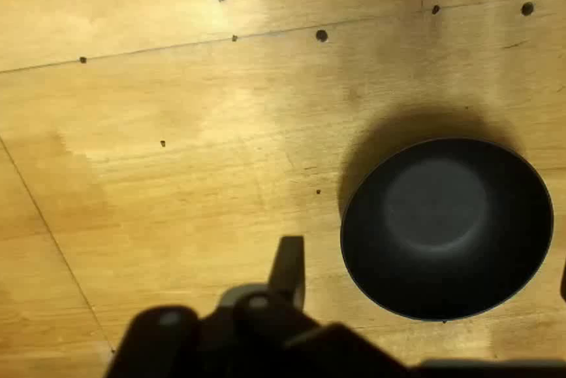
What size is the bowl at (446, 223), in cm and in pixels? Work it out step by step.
Actual span ≈ 17.3 cm
Edges: (340, 229), (553, 229)
Apparent span = 553 − 340 = 213 px
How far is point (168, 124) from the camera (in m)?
0.411
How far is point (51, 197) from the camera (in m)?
0.446
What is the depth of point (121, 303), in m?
0.503
